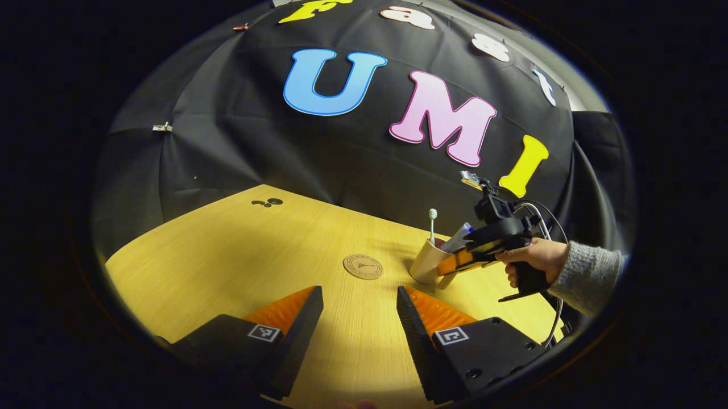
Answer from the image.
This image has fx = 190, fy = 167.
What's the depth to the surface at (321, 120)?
It's about 52.1 centimetres away.
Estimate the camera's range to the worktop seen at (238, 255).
Around 27.2 centimetres.
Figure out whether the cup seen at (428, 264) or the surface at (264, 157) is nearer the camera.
Closer: the cup seen at (428, 264)
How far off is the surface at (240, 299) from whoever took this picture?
Estimated at 18.8 centimetres.
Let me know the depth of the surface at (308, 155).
That's 59.8 centimetres.
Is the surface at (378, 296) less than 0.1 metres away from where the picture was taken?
No.
